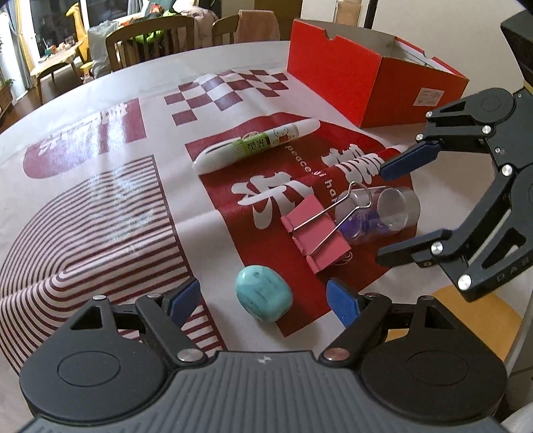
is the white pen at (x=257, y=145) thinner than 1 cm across Nope
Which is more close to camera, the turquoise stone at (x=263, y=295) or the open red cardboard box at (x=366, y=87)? The turquoise stone
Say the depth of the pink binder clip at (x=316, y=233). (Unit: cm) 17.4 cm
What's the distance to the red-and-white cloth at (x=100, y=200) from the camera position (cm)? 20.2 cm
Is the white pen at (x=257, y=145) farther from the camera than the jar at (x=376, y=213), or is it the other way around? The white pen
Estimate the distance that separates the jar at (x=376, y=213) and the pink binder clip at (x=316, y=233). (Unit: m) 0.049 m
